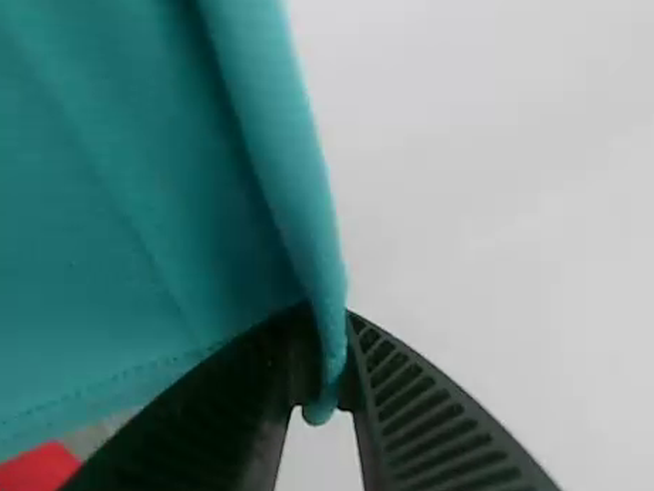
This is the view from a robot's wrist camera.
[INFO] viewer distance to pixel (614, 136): 402 mm
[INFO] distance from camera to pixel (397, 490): 86 mm
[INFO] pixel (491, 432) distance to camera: 95 mm
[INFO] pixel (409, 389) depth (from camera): 106 mm
